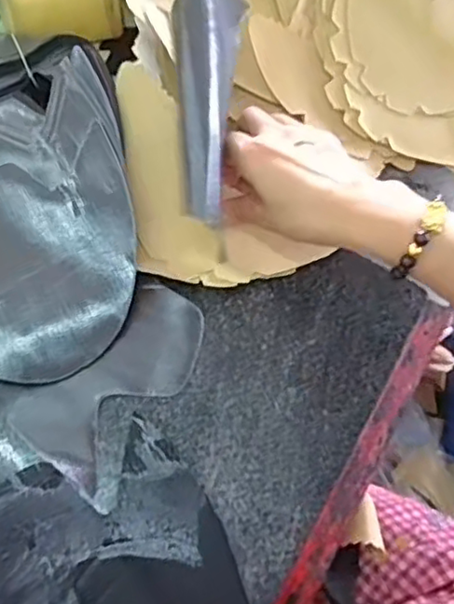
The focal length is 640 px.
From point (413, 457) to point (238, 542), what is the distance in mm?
839

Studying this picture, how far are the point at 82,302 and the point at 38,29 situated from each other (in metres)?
0.283

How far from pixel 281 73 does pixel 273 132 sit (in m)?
0.083

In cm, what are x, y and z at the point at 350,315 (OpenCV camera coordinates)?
(8.3, 0.8, 44.0)

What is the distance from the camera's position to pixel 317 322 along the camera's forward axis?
439mm

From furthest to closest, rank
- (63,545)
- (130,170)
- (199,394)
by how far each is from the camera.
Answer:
(130,170) → (199,394) → (63,545)

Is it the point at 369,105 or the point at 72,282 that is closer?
the point at 72,282

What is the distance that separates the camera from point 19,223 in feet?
1.457

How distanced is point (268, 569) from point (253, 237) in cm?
20.2

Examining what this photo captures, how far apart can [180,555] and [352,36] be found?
37.5 cm

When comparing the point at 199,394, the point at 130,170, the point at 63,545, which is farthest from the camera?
the point at 130,170

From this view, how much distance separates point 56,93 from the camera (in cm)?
47.4

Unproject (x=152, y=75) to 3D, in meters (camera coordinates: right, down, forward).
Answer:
(-0.057, -0.173, 0.472)

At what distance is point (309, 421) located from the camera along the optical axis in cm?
41.3

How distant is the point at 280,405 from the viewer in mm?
416

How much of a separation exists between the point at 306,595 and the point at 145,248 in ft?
0.793

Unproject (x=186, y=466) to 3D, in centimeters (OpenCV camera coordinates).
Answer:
(-2.4, 9.6, 39.6)

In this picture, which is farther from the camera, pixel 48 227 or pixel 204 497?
pixel 48 227

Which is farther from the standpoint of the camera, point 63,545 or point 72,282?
point 72,282

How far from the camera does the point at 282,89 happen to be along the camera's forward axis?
0.471 m

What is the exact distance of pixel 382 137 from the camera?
0.484 m

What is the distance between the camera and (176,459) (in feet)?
1.308

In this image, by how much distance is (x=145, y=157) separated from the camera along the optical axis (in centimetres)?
46.6
